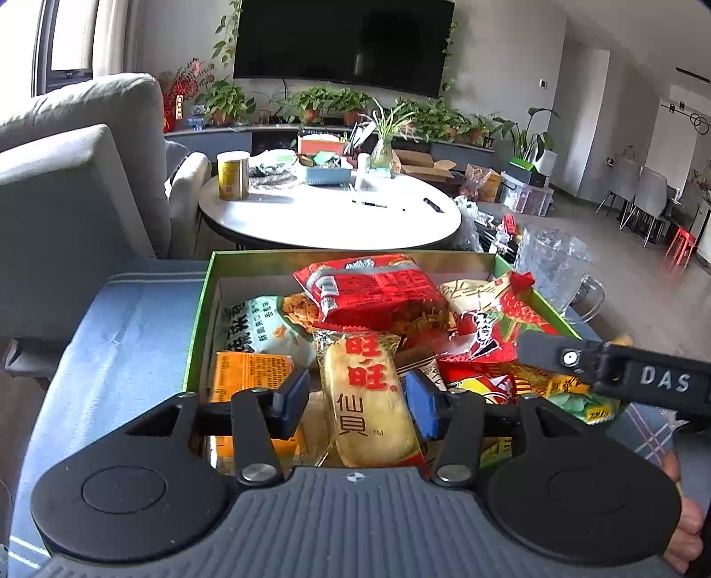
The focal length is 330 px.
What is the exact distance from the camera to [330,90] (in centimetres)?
198.0

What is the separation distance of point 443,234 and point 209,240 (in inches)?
22.58

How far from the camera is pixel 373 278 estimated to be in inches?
9.09

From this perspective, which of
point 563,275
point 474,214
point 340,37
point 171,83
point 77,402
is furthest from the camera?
point 340,37

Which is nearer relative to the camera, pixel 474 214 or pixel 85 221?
pixel 85 221

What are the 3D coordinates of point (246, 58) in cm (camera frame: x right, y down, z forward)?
(-73.3, -162.5, 173.2)

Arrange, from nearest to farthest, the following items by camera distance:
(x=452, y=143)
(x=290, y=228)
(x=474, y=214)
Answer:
(x=290, y=228), (x=474, y=214), (x=452, y=143)

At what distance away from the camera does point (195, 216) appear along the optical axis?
699 millimetres

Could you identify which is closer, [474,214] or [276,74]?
[474,214]

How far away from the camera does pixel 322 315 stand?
0.20m

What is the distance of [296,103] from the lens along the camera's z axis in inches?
77.42

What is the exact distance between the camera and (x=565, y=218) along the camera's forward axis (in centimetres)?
272.8

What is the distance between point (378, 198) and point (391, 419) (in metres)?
0.83

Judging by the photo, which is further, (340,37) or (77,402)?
(340,37)

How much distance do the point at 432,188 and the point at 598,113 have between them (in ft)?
11.91

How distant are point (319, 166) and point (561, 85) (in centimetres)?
364.5

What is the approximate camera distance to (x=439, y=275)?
1.023 ft

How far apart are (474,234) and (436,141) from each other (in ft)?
5.82

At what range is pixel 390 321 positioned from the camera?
20.7cm

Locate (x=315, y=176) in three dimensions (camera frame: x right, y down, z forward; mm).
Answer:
(-114, -353, 910)

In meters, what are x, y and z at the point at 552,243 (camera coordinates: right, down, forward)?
(0.206, -0.058, 0.301)

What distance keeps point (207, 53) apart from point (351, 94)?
1069 mm

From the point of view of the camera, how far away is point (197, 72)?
5.255 feet
